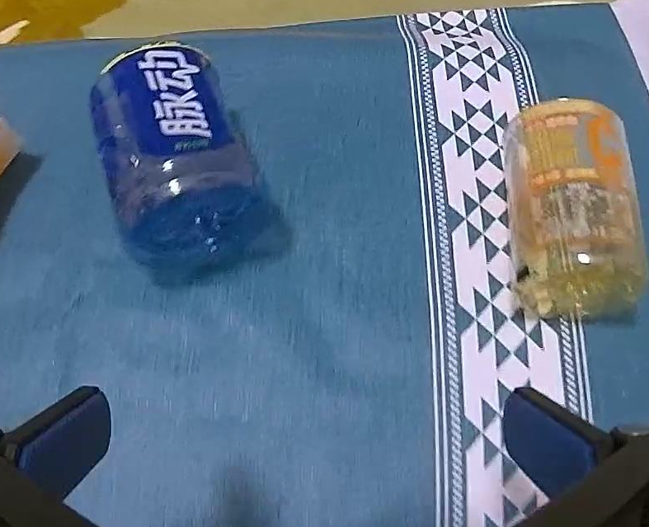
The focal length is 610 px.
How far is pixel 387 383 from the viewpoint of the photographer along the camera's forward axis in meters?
0.252

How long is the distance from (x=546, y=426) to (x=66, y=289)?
0.228 m

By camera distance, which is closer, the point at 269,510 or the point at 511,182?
the point at 269,510

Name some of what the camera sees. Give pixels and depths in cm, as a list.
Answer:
- blue cloth (336, 317): 26.4 cm

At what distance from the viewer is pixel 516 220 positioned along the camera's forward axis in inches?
9.79

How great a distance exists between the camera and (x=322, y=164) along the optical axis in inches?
11.66

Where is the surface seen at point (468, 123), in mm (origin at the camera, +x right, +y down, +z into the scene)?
(75, -72, 306)

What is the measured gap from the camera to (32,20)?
0.602 metres

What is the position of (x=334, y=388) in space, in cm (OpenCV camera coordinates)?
(0.4, 5.2, 25.2)

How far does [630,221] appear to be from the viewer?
0.222 m

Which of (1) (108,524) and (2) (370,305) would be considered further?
(2) (370,305)

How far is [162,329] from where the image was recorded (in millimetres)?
262

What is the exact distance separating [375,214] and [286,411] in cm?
9.9

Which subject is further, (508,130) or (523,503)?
(508,130)

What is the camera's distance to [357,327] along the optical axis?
262 millimetres

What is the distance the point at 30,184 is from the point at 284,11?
38.1 centimetres

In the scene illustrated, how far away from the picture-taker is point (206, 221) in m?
0.244

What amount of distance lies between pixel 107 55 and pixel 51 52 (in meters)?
0.043
